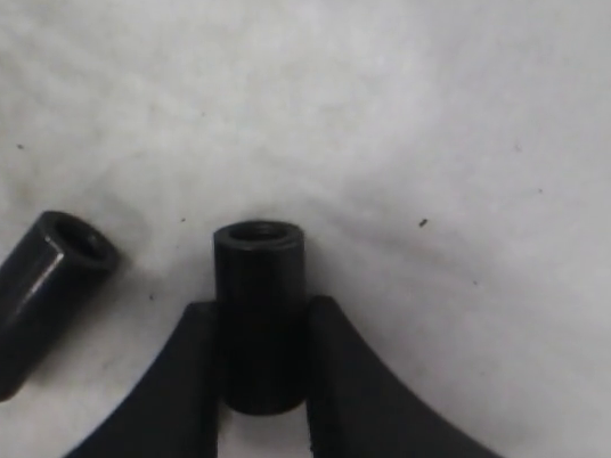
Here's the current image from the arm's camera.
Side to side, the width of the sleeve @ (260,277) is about 0.6 in.
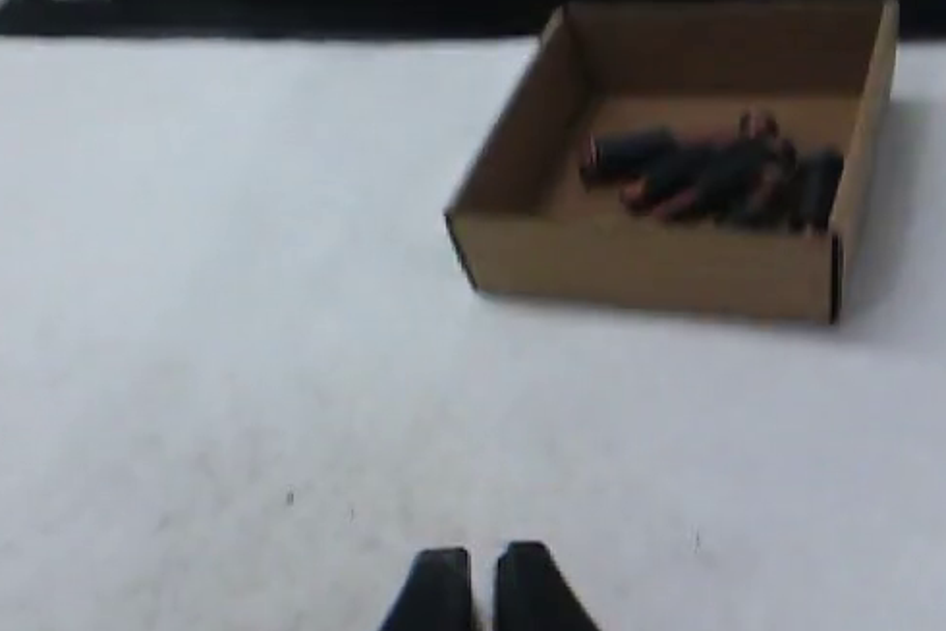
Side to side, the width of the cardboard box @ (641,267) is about 6.1 in.
